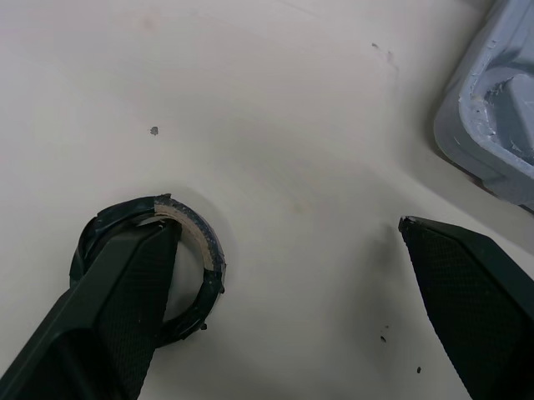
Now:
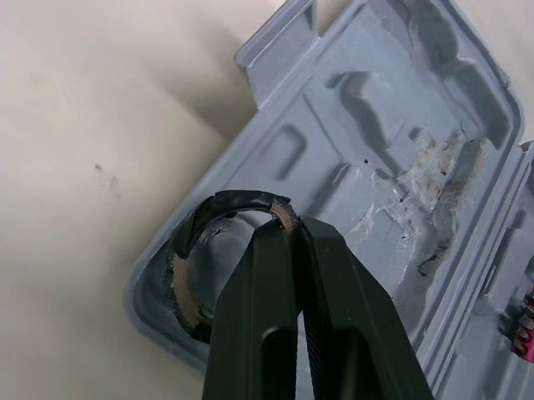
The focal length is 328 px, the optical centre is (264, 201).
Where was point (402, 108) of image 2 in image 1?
out of view
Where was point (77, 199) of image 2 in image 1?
[366, 71]
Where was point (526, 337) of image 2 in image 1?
out of view
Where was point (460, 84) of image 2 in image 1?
out of view
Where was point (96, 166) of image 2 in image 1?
[372, 44]
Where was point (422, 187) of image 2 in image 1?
out of view
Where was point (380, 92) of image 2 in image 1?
out of view
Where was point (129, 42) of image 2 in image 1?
out of view
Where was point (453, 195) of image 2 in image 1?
out of view
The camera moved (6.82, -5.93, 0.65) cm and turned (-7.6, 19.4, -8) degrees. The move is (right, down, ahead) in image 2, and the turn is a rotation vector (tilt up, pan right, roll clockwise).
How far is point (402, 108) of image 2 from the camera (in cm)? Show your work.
In image 1: out of view, so can't triangulate
Depth by eye ≈ 16.2 cm
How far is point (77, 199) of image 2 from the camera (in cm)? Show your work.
In image 1: (366, 71)
Lens distortion: small
With the camera's turn undone = (366, 71) rotated by (7.6, -19.4, 8) degrees = (275, 35)
Parallax in x = 275 - 77 = 198 px
Pixels from centre = 275 - 264 = 11 px
Depth = (focal length × move right - pixels from centre × move ahead) / parallax = (328 × 6.82 - 11 × 0.65) / 198 = (2236.96 - 7.15) / 198 = 2229.81 / 198 = 11.3 cm
